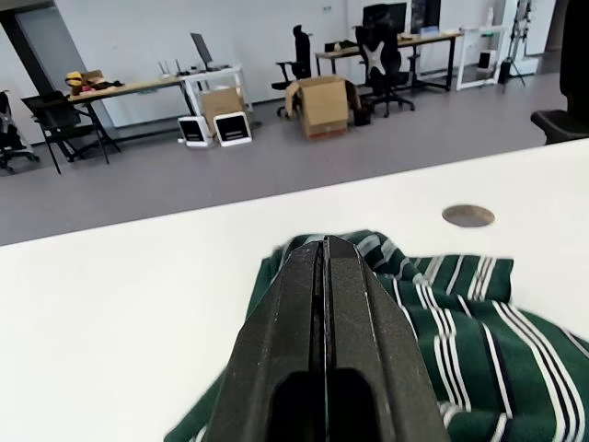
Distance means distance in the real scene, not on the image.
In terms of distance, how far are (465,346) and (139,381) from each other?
242 millimetres

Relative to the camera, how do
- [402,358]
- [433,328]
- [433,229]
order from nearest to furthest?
[402,358] → [433,328] → [433,229]

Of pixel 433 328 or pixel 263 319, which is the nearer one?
pixel 263 319

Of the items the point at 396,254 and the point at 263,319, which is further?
the point at 396,254

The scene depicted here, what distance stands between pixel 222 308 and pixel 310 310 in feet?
0.763

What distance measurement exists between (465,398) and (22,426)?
1.028 feet

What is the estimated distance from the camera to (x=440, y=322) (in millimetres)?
188

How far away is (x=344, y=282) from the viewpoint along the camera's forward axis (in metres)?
0.068

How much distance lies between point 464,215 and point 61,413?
0.437 meters

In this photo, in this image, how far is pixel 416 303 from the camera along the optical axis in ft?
0.687

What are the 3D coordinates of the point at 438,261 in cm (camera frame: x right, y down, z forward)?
(12.5, 2.3, 25.5)

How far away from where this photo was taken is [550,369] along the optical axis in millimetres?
157

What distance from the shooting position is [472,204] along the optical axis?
14.11 inches

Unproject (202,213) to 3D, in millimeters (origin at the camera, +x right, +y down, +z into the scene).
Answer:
(-150, -34, 420)

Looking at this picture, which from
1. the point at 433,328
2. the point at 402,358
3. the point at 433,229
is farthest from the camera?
the point at 433,229

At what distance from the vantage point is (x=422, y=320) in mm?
192

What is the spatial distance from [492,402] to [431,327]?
0.050m

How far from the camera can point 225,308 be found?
274mm

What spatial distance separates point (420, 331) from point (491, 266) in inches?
4.10

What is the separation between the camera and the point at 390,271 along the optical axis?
0.243 m

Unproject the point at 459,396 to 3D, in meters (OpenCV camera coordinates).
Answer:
(0.088, 0.090, 0.156)

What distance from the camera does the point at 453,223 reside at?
1.098 ft
